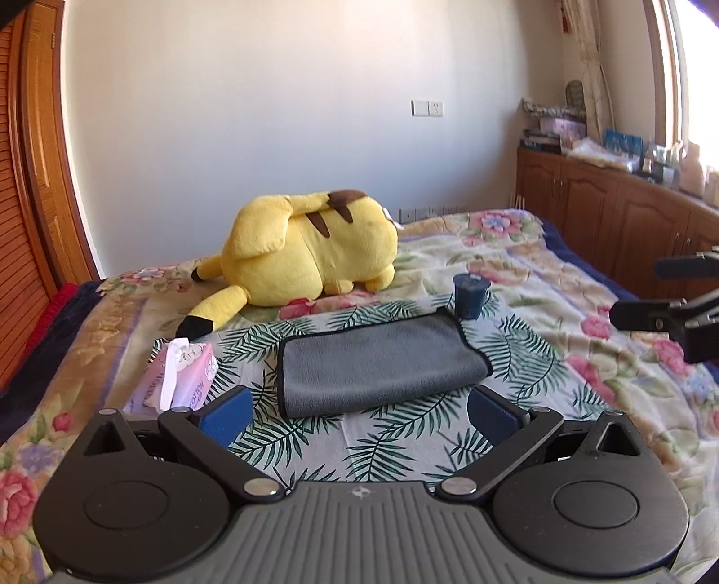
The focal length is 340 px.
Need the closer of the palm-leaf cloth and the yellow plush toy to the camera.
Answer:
The palm-leaf cloth.
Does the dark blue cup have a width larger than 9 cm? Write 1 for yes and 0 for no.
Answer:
0
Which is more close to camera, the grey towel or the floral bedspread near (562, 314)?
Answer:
The grey towel.
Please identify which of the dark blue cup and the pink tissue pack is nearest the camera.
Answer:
The pink tissue pack.
